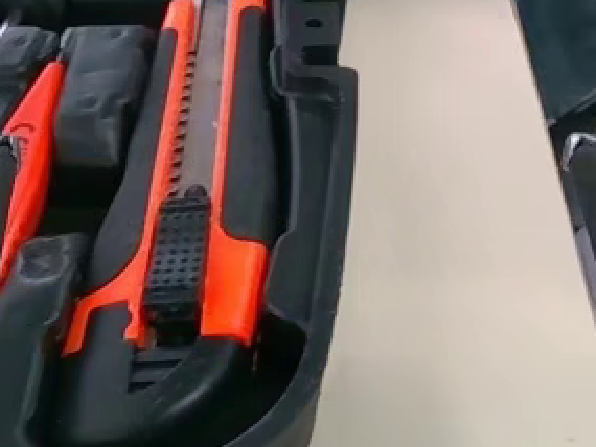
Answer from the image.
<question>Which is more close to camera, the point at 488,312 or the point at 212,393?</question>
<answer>the point at 212,393</answer>
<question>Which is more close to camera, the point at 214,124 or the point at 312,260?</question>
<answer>the point at 312,260</answer>
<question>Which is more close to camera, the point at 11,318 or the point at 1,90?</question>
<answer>the point at 11,318</answer>
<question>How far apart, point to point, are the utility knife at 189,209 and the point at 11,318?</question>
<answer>4 cm</answer>
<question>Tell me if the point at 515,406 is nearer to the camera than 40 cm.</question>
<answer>yes</answer>
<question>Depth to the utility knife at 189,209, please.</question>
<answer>18 cm</answer>
